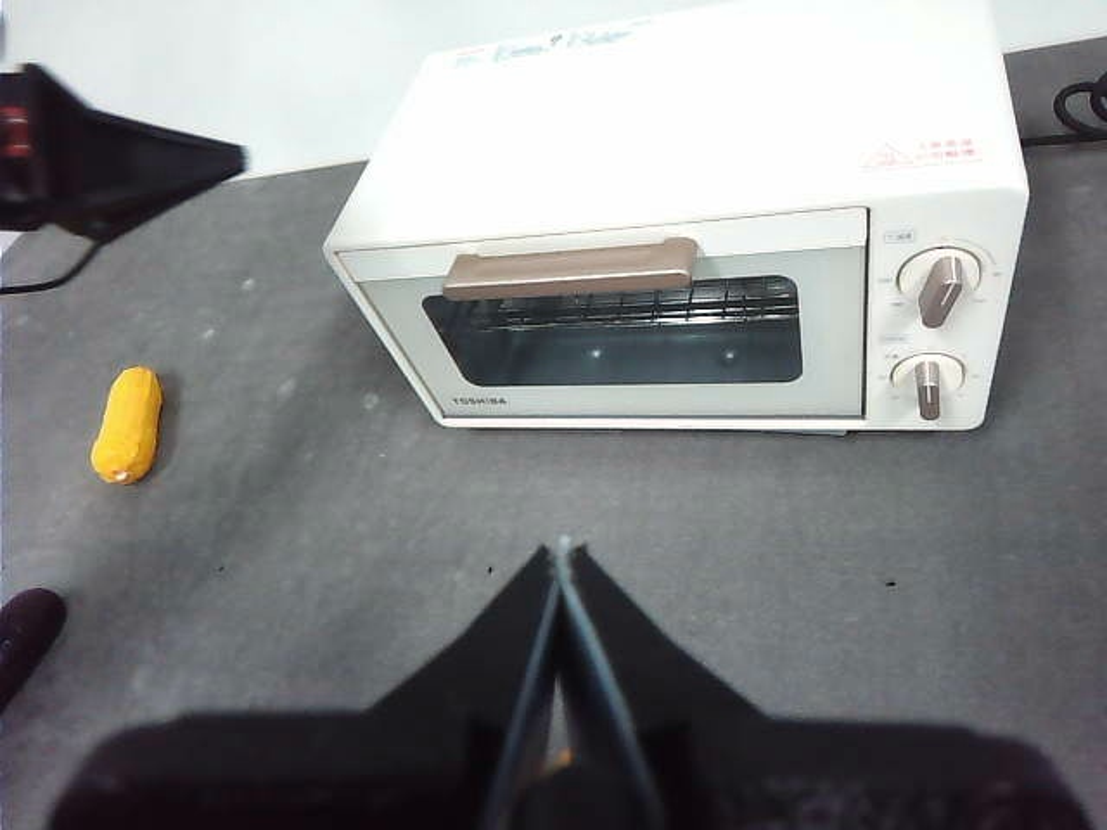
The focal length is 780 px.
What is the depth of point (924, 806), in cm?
5.3
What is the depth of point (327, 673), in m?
0.507
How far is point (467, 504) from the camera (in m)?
0.562
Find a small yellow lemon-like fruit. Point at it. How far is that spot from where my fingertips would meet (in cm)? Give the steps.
Where the fingertips would meet: pixel (566, 562), depth: about 13.4 cm
Small yellow lemon-like fruit: pixel (125, 445), depth: about 64.9 cm
Forward = object depth - fingertip depth = 64.9 - 13.4 = 51.5 cm
Right of the fingertips: about -36.6 cm
Down from the fingertips: about 0.1 cm
Distance = sqrt(forward^2 + right^2 + down^2) = sqrt(51.5^2 + (-36.6)^2 + 0.1^2) = 63.2 cm
